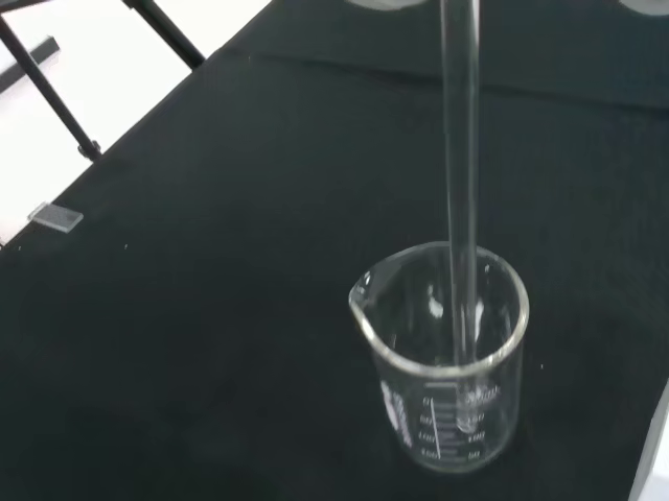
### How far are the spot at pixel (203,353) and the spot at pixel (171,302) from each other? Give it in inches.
They're about 2.0 in apart.

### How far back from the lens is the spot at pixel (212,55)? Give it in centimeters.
It's roughly 61.4 cm from the lens.

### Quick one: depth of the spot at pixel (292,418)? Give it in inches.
13.5 in from the camera.

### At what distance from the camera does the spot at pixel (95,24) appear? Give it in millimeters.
Its depth is about 2290 mm.

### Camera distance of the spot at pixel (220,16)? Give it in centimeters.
215.1 cm, roughly.

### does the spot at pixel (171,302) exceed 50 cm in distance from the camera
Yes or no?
no

